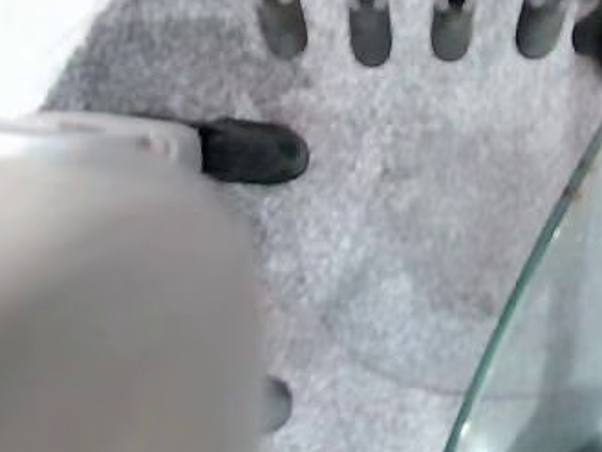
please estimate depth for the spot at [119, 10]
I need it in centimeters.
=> 64.6
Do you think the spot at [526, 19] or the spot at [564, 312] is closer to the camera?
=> spot at [526, 19]
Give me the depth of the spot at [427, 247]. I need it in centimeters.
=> 69.2
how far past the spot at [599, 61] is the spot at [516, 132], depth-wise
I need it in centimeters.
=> 60.9
